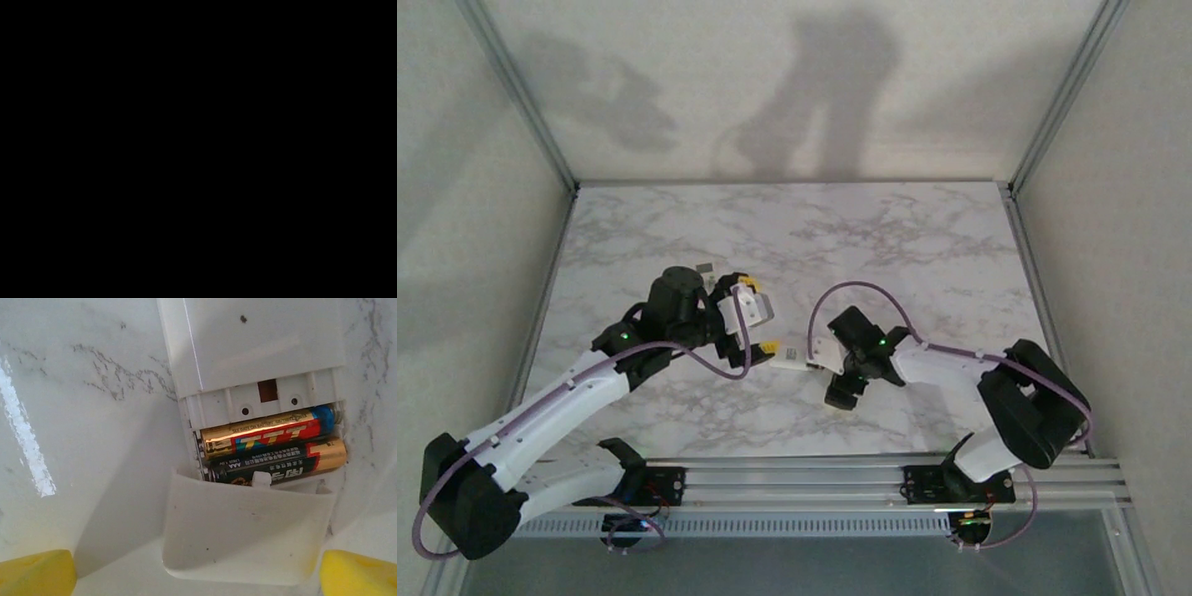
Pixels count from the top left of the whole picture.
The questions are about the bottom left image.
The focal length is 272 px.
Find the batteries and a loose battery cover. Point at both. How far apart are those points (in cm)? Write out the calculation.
Batteries: pixel (270, 438), depth ≈ 8.3 cm
Loose battery cover: pixel (246, 528), depth ≈ 8.0 cm
Difference in the image plane ≈ 2.8 cm
Depth difference = 8.3 - 8.0 = 0.3 cm
Straight-line distance = √(difference in the image plane² + depth difference²) = √(2.8² + 0.3²) = 2.8 cm
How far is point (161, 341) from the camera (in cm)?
8.9
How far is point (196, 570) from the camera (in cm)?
7.9
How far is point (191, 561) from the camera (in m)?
0.079
